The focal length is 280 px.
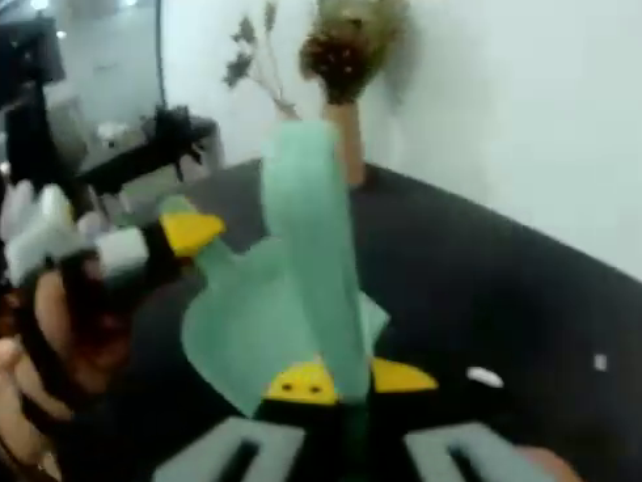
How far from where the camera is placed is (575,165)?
0.810ft

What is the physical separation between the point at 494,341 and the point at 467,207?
0.253m

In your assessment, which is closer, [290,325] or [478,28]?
[290,325]

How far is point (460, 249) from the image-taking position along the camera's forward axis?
1.029 ft

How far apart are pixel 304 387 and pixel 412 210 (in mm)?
353

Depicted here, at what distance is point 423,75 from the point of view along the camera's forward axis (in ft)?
1.218

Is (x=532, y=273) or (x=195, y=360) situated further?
(x=532, y=273)

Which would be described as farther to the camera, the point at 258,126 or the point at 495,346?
the point at 258,126

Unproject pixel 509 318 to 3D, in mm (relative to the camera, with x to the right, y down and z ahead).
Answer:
(184, 81, 220)

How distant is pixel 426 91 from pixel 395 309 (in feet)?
1.170

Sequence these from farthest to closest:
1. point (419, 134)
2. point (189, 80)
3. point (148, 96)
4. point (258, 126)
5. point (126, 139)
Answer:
point (148, 96)
point (189, 80)
point (126, 139)
point (258, 126)
point (419, 134)

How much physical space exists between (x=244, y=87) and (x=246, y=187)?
0.543 meters

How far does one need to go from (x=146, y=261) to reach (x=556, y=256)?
1.484 feet

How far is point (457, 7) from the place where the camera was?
0.854ft

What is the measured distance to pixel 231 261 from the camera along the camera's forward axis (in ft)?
0.667

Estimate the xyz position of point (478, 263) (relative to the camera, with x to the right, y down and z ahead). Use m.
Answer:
(0.186, 0.029, 0.289)

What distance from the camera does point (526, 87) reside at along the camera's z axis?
0.840 feet

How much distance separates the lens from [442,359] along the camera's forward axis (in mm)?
201

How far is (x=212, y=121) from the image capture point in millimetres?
1120

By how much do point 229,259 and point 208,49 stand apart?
1.158 meters

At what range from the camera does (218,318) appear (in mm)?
184

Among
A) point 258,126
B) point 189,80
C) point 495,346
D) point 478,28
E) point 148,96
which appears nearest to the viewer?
point 495,346

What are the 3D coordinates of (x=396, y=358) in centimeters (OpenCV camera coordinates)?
(6.0, 9.9, 20.9)
